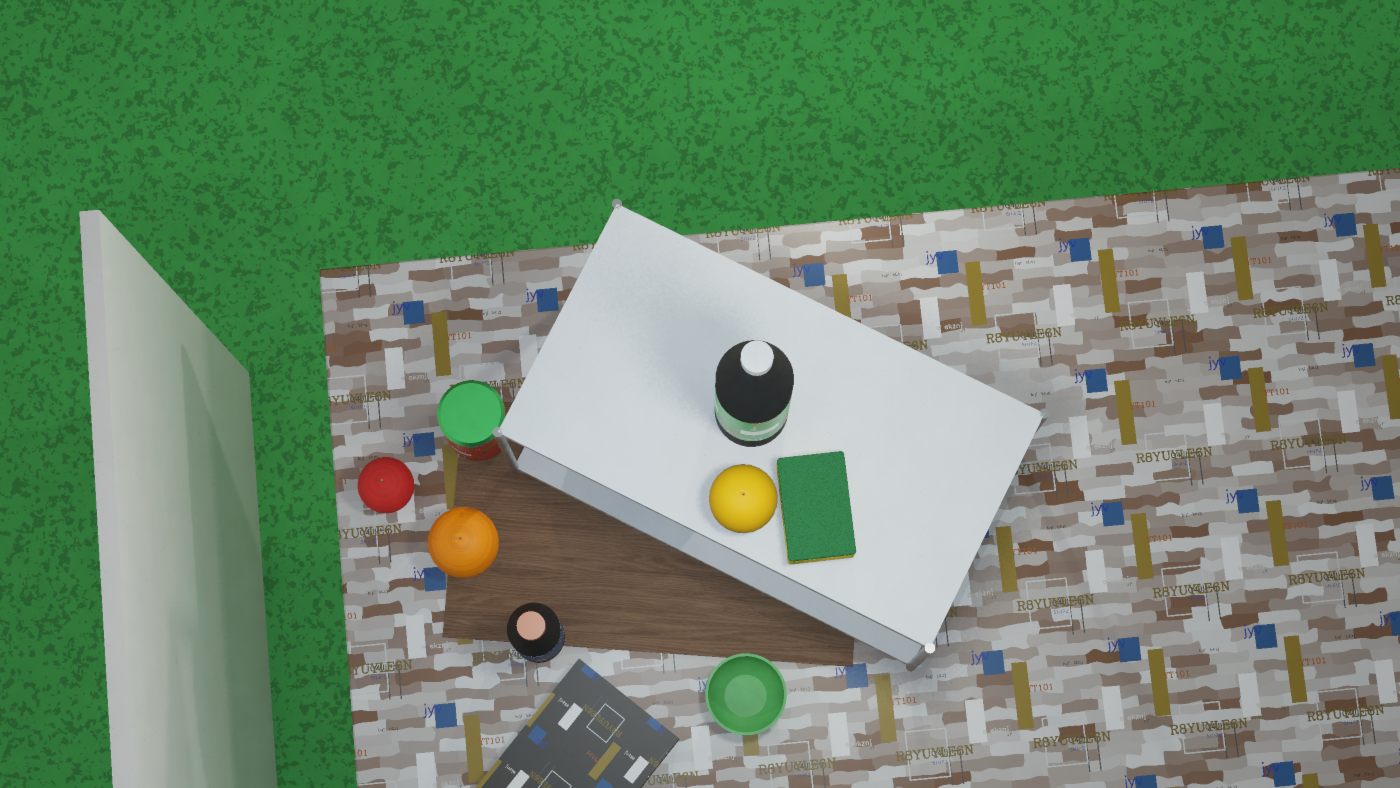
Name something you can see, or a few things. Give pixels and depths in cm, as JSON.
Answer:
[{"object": "sponge", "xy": [816, 507], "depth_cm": 273.3}, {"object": "bottle", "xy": [753, 393], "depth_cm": 256.1}]

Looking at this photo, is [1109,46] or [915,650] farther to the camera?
[1109,46]

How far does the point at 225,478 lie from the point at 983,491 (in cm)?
109.3

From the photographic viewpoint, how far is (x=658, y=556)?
3.022 metres

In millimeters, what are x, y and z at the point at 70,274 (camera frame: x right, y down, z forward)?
(-864, -164, 3712)

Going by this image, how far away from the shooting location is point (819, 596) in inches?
118.12

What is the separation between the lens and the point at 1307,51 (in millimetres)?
3765

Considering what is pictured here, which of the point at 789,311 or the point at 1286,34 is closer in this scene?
the point at 789,311

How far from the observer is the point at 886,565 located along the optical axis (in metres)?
2.758

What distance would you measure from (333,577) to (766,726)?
2.935 ft

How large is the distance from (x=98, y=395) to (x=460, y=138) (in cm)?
110.2

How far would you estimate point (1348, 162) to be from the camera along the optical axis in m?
3.738

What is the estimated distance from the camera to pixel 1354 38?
3.768 metres

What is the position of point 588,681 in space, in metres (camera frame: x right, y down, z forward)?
(-0.122, 0.316, 2.968)

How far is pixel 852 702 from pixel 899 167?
0.995m

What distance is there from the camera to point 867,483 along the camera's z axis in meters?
2.773

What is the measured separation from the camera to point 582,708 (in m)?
2.963

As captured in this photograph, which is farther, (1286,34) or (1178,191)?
(1286,34)
